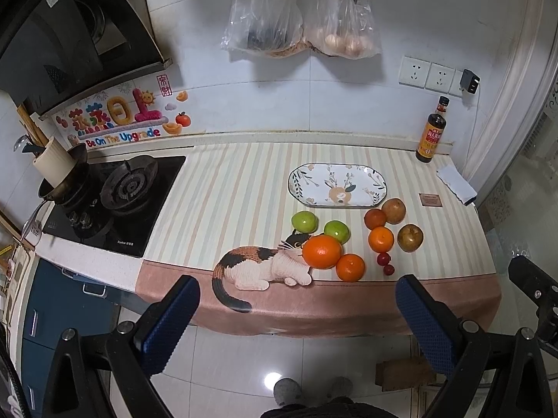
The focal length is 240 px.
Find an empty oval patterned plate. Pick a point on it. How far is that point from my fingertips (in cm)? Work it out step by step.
Where the fingertips would meet: pixel (296, 268), depth: about 13.1 cm
Empty oval patterned plate: pixel (337, 185), depth: about 66.4 cm
Ahead = object depth - fingertip depth = 66.4 - 13.1 = 53.3 cm
Right of the fingertips: about 11.4 cm
Down from the fingertips: about -9.5 cm
Straight-line distance = sqrt(ahead^2 + right^2 + down^2) = sqrt(53.3^2 + 11.4^2 + (-9.5)^2) = 55.3 cm
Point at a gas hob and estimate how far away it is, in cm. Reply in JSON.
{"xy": [117, 191], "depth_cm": 64.9}
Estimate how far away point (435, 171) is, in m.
0.709
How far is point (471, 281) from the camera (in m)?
0.474
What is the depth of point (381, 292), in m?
0.483
